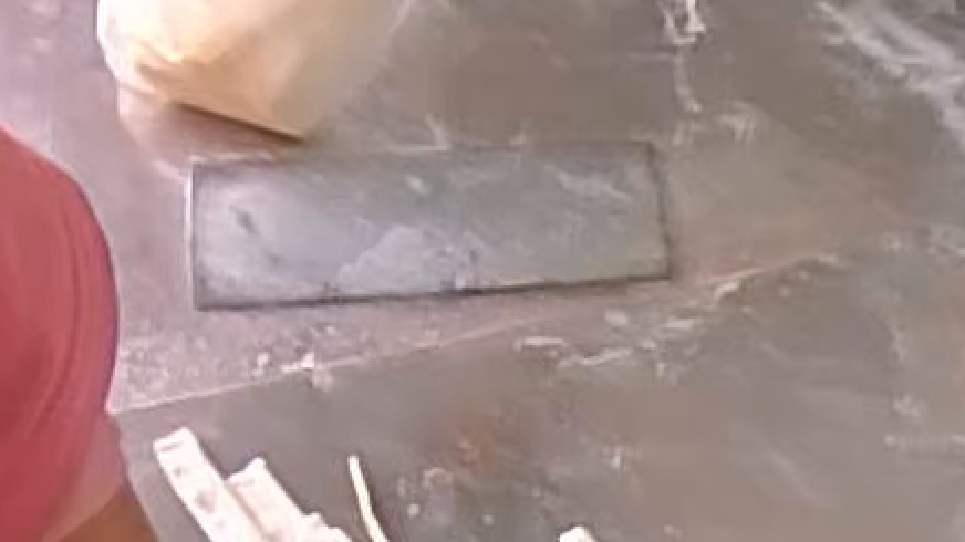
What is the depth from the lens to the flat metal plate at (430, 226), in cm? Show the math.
Edge pixels: (185, 235), (666, 211)
True size across the view ~ 19.6 cm
Size in the image = sqrt((666 - 185)**2 + (235 - 211)**2) = 482 px
Focal length ~ 1670 px
Distance = focal length * true size / size in the image = 1670 * 19.6 / 482 = 67.9 cm
